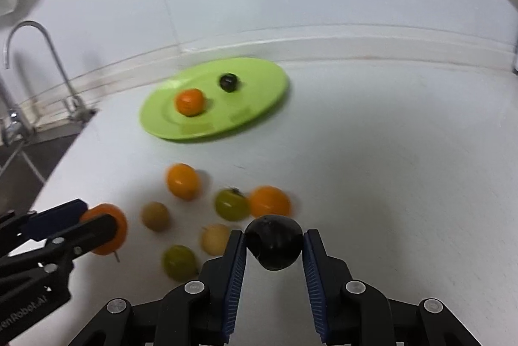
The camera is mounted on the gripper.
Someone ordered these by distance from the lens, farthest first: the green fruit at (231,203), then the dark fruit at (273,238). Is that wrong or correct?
correct
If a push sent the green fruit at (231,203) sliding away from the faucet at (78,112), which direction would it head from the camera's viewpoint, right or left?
right
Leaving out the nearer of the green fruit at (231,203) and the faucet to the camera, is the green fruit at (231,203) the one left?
no
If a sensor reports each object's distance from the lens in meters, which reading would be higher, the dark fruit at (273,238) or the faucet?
the faucet
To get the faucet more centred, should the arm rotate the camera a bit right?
no
